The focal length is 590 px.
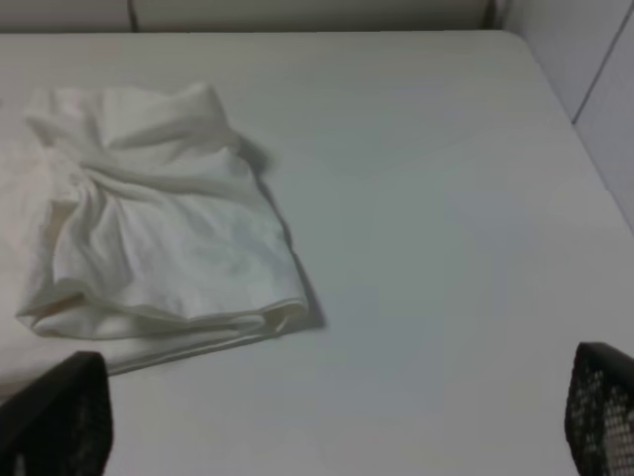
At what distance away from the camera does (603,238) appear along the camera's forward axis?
1.613 ft

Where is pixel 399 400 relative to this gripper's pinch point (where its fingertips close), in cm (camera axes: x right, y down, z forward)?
(5.1, 7.3, 27.2)

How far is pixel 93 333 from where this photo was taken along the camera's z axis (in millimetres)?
403

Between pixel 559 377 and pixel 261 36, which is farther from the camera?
pixel 261 36

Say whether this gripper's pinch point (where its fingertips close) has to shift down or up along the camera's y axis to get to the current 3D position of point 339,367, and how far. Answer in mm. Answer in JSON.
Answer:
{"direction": "down", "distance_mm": 55}

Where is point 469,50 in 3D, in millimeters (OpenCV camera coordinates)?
(175, -217, 682)

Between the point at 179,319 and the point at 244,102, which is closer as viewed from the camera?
the point at 179,319

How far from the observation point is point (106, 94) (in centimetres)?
48.6

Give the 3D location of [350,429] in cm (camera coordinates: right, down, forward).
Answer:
(2.2, 11.8, 37.7)

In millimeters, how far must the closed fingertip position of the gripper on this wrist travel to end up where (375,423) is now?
277

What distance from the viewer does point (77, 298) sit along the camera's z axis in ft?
1.312

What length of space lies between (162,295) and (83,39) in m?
0.405

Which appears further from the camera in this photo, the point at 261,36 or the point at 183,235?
the point at 261,36

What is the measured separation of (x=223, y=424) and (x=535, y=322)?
0.759 feet

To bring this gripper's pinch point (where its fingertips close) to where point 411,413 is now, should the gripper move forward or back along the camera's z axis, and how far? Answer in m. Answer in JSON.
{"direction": "forward", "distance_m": 0.266}

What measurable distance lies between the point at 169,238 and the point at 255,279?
7.3cm

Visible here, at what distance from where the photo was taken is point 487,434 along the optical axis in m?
0.378

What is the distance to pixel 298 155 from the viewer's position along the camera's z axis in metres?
0.553

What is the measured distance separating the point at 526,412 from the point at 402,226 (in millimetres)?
174

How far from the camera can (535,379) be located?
1.328ft

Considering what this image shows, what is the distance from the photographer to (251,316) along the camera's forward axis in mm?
413

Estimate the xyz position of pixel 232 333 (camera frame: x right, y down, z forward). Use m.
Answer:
(-0.057, 0.064, 0.416)

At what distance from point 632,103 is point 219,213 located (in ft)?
1.153

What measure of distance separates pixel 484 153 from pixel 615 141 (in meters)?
0.109

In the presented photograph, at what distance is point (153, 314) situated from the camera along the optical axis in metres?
0.391
